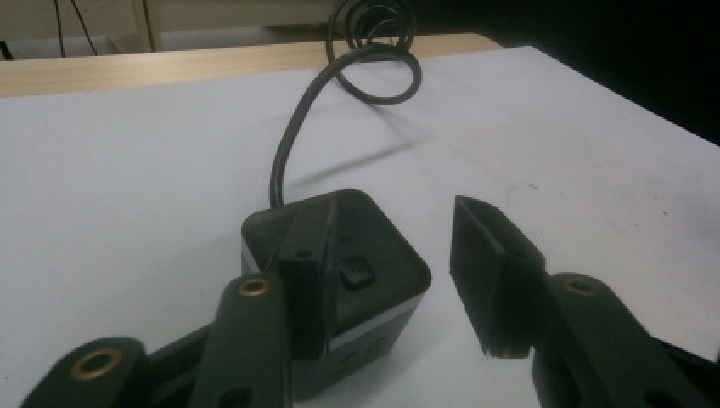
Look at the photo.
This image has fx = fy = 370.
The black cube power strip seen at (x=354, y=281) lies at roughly 13.1 centimetres from the camera.
